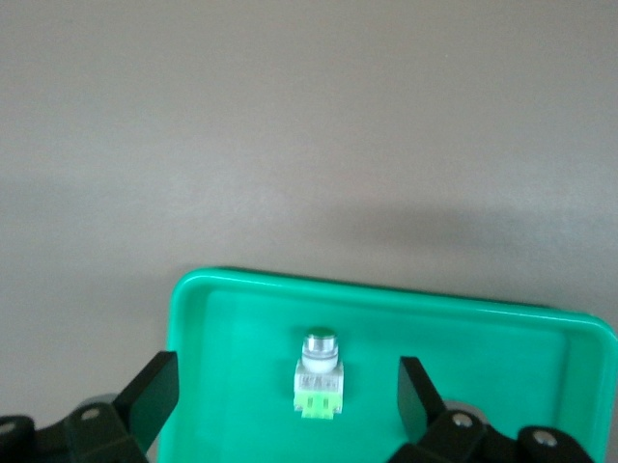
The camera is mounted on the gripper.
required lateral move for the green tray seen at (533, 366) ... Right
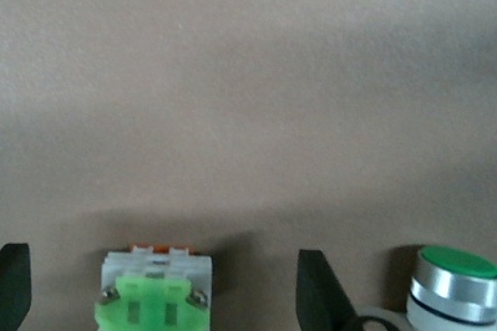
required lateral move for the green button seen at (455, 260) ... Right
